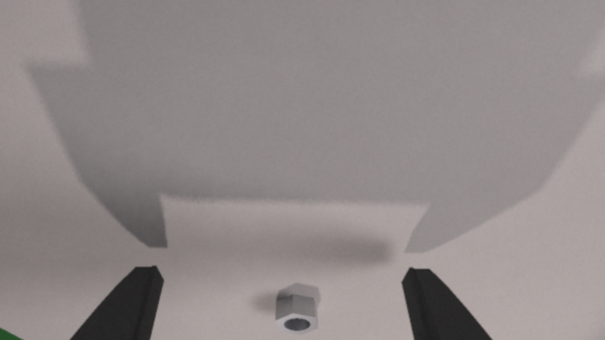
Along the direction of approach, how far does pixel (296, 8) lie ahead of the tips?
a: 2 centimetres
b: 4 centimetres
a
How far to the side of the end effector does pixel (124, 132) lie?
a: 4 centimetres to the right
b: 4 centimetres to the left
b
Find the distance between the nut and the camera.
a: 14 centimetres
b: 23 centimetres
c: 38 centimetres
a
